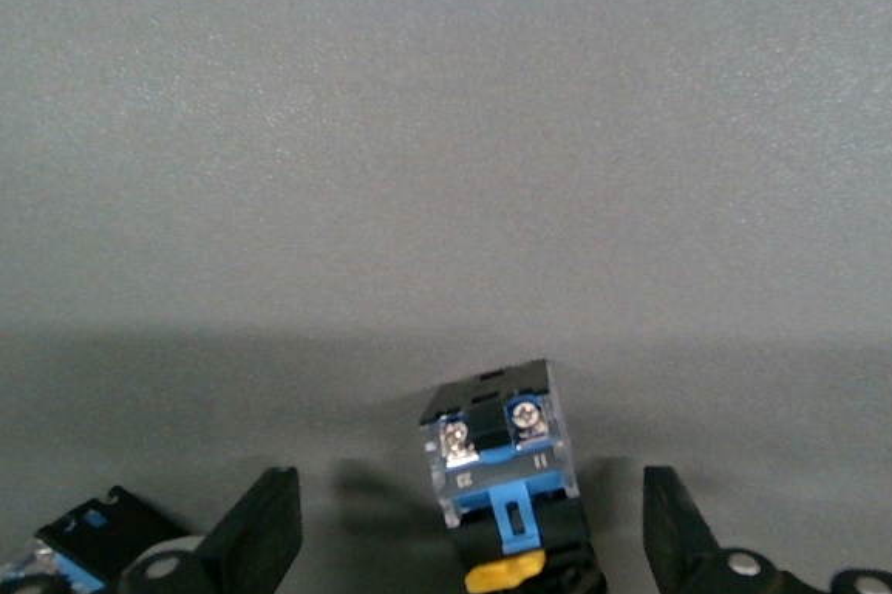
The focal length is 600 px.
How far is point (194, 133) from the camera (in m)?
0.16
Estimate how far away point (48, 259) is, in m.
0.16
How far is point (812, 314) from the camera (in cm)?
15.8
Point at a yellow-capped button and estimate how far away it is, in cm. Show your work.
Pixel: (506, 573)
Edges: (465, 584), (544, 563)
Size in pixels = √((544 − 465)² + (584 − 563)²) = 82 px
Physical size ≈ 1.8 cm
Distance from the camera = focal length × physical size ÷ size in pixels = 600 × 1.8 ÷ 82 = 13.2 cm
